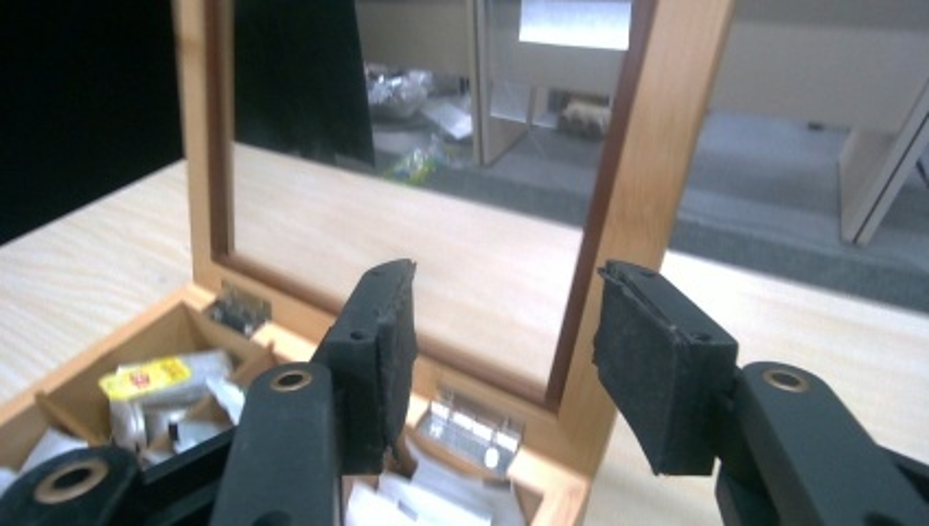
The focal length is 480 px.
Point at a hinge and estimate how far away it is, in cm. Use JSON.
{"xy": [239, 310], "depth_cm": 23.8}
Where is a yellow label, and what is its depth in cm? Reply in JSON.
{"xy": [156, 375], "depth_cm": 21.7}
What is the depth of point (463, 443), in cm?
17.6
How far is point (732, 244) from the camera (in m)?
1.350
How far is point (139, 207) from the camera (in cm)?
46.6
